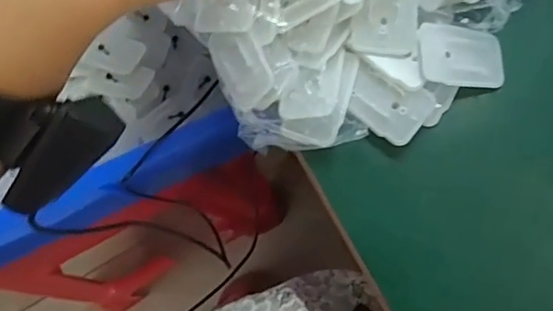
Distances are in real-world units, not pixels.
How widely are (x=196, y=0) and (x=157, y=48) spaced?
0.747 feet

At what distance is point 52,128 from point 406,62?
221 millimetres

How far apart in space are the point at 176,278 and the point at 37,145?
0.839m

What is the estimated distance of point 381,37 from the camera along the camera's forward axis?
358 mm

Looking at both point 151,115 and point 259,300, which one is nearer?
point 259,300

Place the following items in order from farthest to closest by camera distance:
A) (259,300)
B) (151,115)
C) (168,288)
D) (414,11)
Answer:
(168,288), (151,115), (259,300), (414,11)

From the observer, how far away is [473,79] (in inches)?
14.08

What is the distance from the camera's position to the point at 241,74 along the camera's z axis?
0.377 metres

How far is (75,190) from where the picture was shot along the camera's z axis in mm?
500

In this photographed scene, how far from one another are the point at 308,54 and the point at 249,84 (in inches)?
1.80

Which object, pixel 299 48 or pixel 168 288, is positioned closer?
pixel 299 48

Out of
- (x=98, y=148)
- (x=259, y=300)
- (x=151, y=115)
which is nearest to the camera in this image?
(x=98, y=148)

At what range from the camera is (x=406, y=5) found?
0.351 m

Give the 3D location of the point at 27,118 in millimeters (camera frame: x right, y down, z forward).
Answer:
(-123, -20, 286)

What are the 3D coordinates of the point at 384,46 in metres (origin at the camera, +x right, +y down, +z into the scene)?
(0.076, -0.077, 0.360)

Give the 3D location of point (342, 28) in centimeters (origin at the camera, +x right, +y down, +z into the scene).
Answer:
(4.7, -8.9, 36.1)

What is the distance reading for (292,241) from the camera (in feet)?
3.228

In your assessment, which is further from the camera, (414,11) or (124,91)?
(124,91)

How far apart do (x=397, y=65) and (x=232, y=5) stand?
0.398 feet

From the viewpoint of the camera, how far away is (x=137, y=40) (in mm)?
587

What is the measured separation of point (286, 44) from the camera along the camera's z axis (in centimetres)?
36.9

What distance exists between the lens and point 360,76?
367mm
